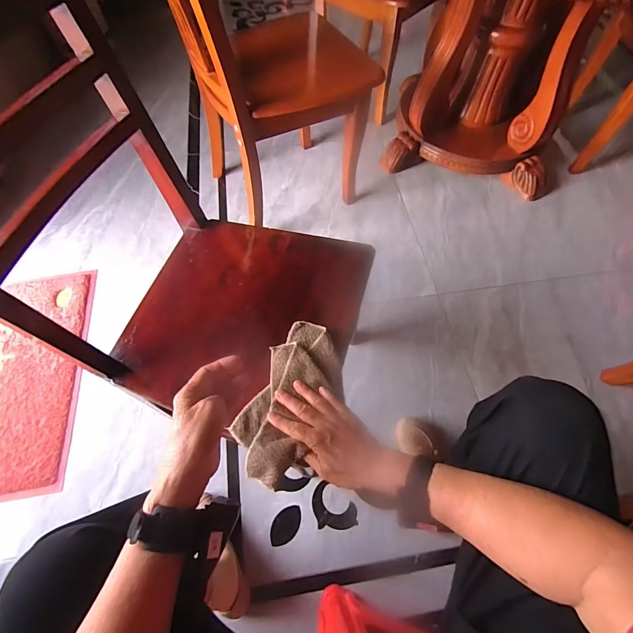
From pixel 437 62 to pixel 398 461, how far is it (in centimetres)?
115.8

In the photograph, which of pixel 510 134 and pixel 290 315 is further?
pixel 510 134

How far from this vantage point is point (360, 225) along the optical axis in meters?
1.171

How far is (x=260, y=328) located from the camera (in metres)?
0.575

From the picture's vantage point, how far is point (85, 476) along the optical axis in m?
0.812

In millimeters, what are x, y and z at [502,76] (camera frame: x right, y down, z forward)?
(595, -767, 1103)

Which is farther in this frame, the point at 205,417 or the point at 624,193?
the point at 624,193

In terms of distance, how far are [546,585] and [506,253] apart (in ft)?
3.347

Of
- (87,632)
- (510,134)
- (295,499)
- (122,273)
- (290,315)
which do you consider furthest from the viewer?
(510,134)

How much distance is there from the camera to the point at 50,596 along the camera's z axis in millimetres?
329

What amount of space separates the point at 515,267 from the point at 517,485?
910 mm

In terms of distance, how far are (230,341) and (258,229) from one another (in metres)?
0.241

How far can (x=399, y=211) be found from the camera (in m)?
1.210

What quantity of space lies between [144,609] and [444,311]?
942 mm

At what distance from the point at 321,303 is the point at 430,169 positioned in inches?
37.96

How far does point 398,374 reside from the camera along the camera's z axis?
95.4 cm

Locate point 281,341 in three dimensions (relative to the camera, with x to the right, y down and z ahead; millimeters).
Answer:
(-57, 40, 561)

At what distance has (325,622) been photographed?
24.94 inches

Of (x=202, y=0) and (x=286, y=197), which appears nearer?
(x=202, y=0)

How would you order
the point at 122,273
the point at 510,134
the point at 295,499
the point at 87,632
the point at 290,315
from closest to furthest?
the point at 87,632, the point at 290,315, the point at 295,499, the point at 122,273, the point at 510,134

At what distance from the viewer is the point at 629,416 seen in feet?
2.858

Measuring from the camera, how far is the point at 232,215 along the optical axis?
118.8 cm

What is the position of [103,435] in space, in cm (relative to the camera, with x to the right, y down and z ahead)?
(-52.7, 29.4, 85.4)
